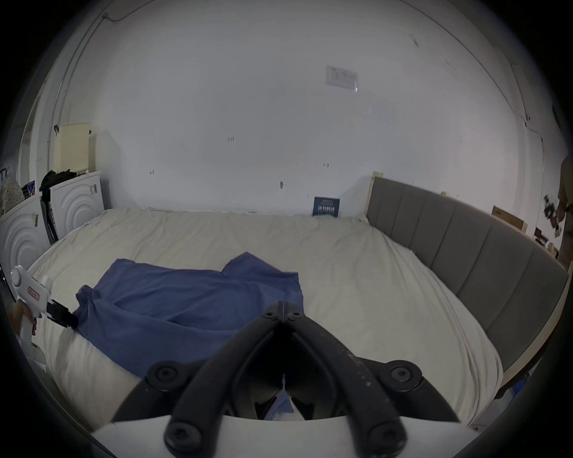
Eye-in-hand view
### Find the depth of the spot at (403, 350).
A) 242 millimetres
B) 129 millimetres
A

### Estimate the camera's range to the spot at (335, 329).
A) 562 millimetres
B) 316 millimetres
B

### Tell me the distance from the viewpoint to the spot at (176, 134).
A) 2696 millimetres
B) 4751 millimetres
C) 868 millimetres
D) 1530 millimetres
C

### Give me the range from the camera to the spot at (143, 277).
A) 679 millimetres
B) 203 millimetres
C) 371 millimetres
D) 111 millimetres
C

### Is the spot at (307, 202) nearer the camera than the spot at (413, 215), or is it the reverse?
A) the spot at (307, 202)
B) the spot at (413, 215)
B

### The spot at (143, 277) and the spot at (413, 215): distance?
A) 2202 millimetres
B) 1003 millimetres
B

